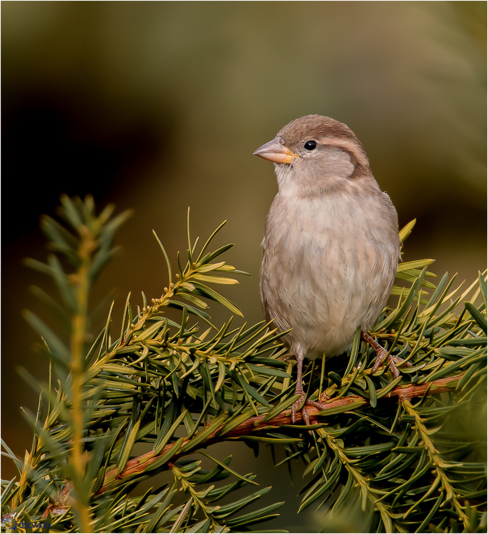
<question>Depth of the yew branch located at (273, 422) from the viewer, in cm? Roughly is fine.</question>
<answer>Estimated at 22 cm.</answer>
